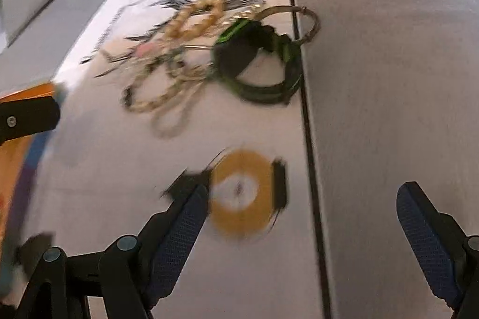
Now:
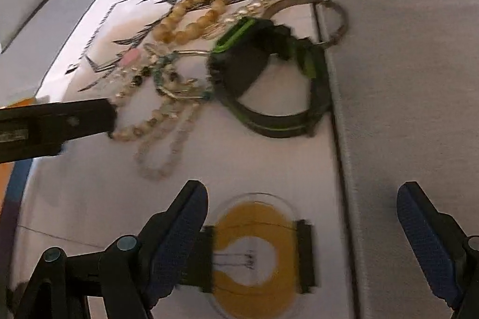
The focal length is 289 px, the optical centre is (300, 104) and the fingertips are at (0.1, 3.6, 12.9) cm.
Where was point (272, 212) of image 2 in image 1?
[256, 156]
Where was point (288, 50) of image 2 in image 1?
[272, 45]
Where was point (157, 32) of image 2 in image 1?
[167, 30]
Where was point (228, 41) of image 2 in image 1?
[227, 35]
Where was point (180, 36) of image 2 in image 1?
[187, 34]
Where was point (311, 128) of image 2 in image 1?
[287, 98]
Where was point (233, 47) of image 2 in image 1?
[231, 39]
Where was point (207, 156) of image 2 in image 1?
[208, 120]
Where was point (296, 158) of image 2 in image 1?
[275, 119]
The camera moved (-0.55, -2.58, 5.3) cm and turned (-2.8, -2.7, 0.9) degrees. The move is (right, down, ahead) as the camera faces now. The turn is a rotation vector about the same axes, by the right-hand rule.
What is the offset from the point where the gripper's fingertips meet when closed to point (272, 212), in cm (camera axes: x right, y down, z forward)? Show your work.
Match in image 1: (256, 156)
Lens distortion: small
Corrected for the turn = (256, 156) rotated by (2.8, 2.7, -0.9) degrees = (271, 142)
Disparity in y = 142 - 212 = -70 px
Pixels from centre = 142 - 104 = 38 px
Depth = (focal length × move down - pixels from centre × move ahead) / disparity = (289 × (-2.58) - 38 × 5.3) / (-70) = (-745.62 - 201.4) / (-70) = -947.02 / (-70) = 13.5 cm
Right of the camera ≈ -1.4 cm
Down from the camera ≈ 5.3 cm
Offset = (right, down, depth) - fingertips = (-1.4, 5.3, 13.5) - (0.1, 3.6, 12.9) = (-1.5, 1.7, 0.6) cm
If I closed now, would that point be between the fingertips? maybe
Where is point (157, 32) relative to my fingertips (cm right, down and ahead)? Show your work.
Match in image 1: (167, 30)
Lens distortion: noticeable, but triangulation still works here
Corrected for the turn = (167, 30) rotated by (2.8, 2.7, -0.9) degrees = (180, 18)
Disparity in x = 180 - 157 = 23 px
Pixels from centre = 180 - 300 = -120 px
Depth = (focal length × move right - pixels from centre × move ahead) / disparity = (289 × (-0.55) - (-120) × 5.3) / 23 = (-158.95 - (-636)) / 23 = 477.05 / 23 = 20.7 cm
Right of the camera ≈ -11.4 cm
Down from the camera ≈ -5.8 cm
Offset = (right, down, depth) - fingertips = (-11.4, -5.8, 20.7) - (0.1, 3.6, 12.9) = (-11.5, -9.4, 7.8) cm
If I closed now, would that point be between the fingertips? no
